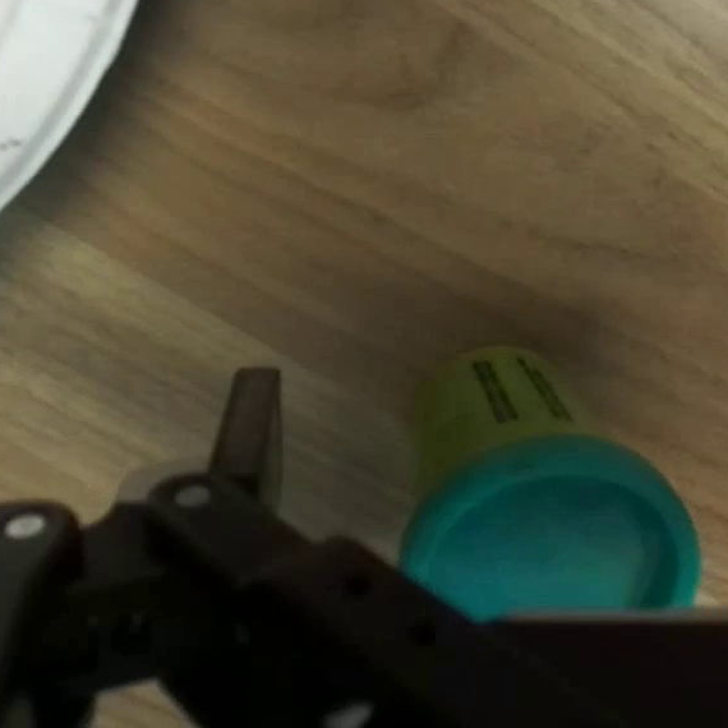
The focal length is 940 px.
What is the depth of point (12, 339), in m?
0.195
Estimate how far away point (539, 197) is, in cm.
18.8
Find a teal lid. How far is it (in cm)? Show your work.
Location: (554, 528)
Edges: (404, 535), (689, 517)
Size in the image = √((689 − 404)² + (535 − 517)²) = 286 px
Actual size ≈ 4.8 cm
Distance = focal length × actual size / size in the image = 940 × 4.8 / 286 = 15.8 cm
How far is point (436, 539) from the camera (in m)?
0.155
